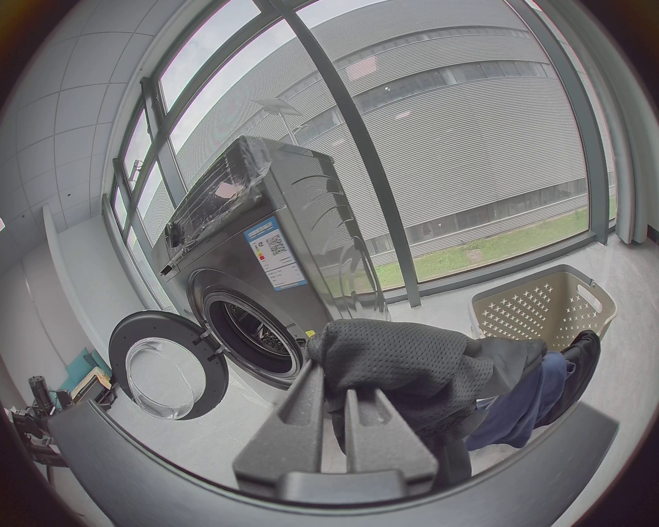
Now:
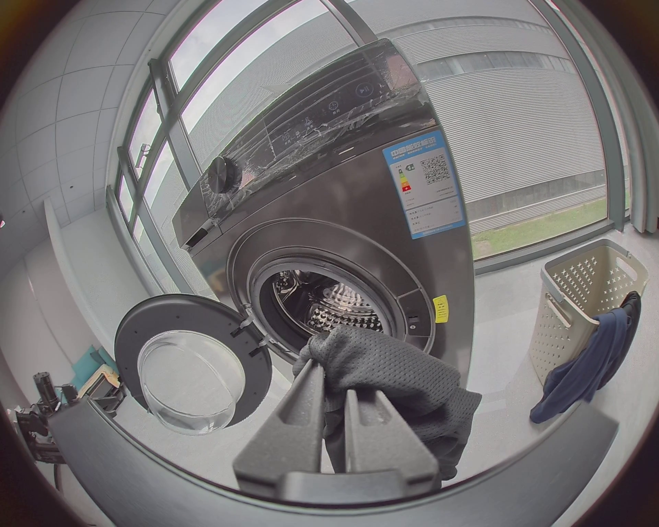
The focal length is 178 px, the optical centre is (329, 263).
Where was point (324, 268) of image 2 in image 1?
[239, 302]
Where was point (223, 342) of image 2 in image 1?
[188, 349]
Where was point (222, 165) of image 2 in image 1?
[170, 228]
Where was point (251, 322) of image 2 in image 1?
[209, 334]
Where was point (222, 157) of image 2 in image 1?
[171, 223]
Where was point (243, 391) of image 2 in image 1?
[204, 389]
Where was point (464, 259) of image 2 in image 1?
[316, 306]
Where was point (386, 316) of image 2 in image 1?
[284, 340]
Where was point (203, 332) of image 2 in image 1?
[173, 340]
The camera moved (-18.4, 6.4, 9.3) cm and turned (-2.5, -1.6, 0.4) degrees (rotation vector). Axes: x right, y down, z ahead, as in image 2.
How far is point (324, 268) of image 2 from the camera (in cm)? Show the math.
Same point in image 1: (239, 302)
Lens distortion: too large to triangulate
Estimated depth ~ 27.6 cm
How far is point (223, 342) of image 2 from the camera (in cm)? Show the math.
Same point in image 1: (188, 349)
Lens distortion: too large to triangulate
Estimated depth ~ 38.8 cm
